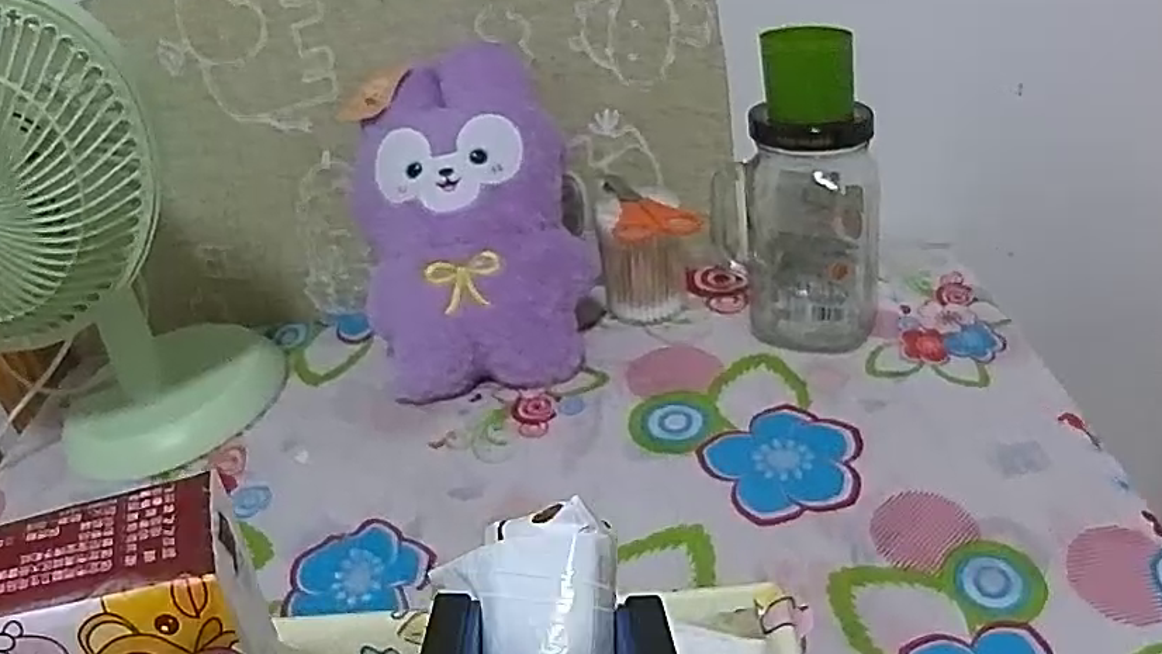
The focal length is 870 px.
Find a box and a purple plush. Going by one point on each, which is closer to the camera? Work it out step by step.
Box: at (93, 650), depth ≈ 9.9 cm
Purple plush: at (476, 263), depth ≈ 50.4 cm
Compare the depths: 9.9 < 50.4
Closer: box
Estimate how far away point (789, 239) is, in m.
0.480
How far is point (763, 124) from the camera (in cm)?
45.6
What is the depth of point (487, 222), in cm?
50.4
